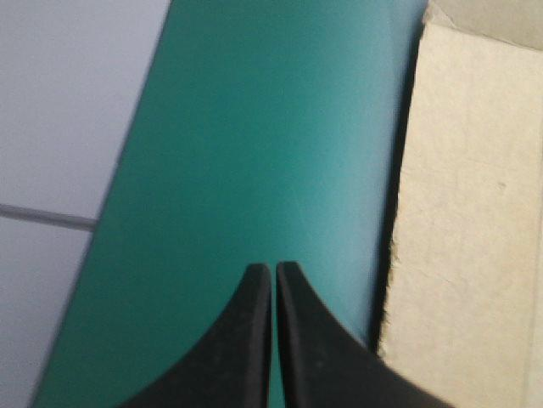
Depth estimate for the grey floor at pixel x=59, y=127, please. 31.9 cm.
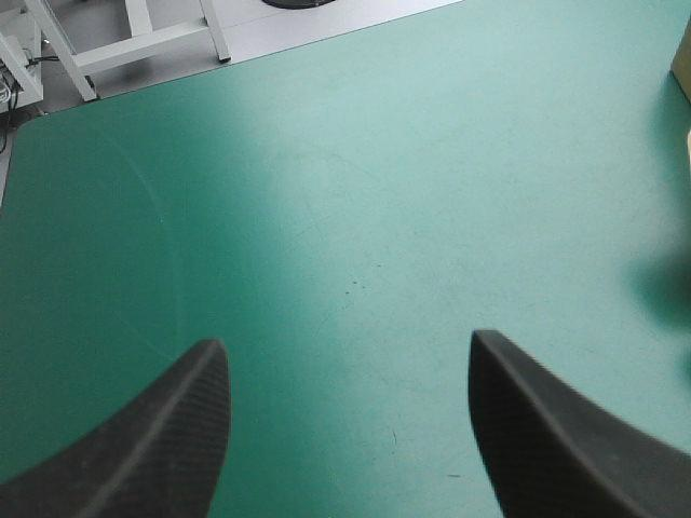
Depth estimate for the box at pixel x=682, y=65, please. 62.9 cm.
